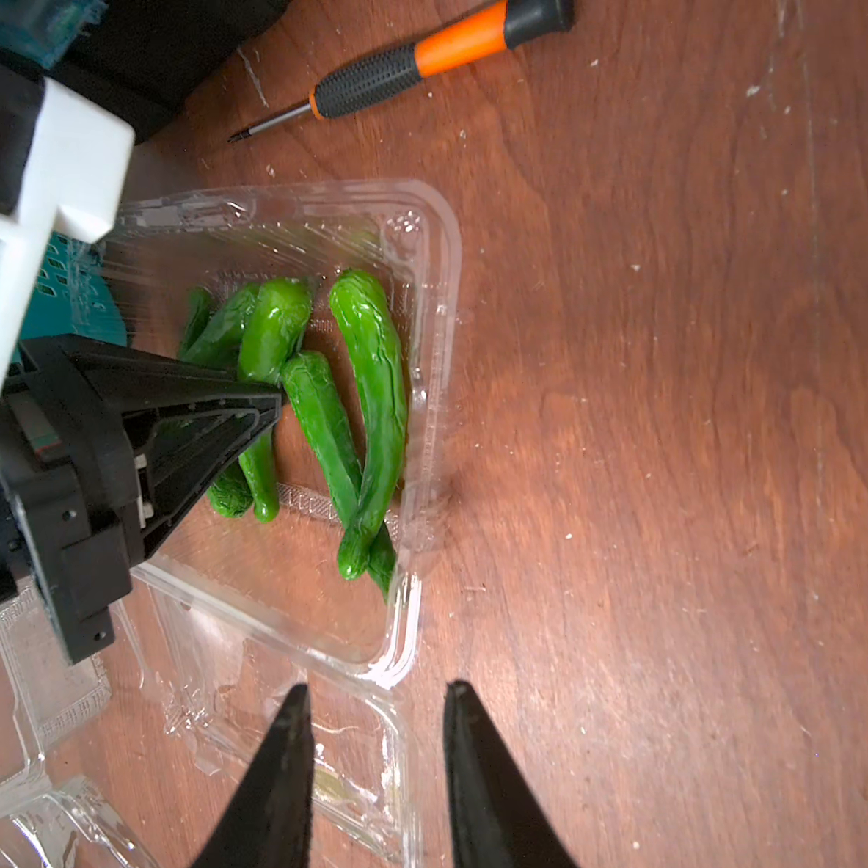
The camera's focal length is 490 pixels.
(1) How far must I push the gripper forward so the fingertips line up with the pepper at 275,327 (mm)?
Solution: 133mm
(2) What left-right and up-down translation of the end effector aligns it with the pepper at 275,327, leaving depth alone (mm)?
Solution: left: 49mm and up: 36mm
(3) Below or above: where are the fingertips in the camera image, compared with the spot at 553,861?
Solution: above
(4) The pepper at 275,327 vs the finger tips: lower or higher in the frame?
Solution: higher
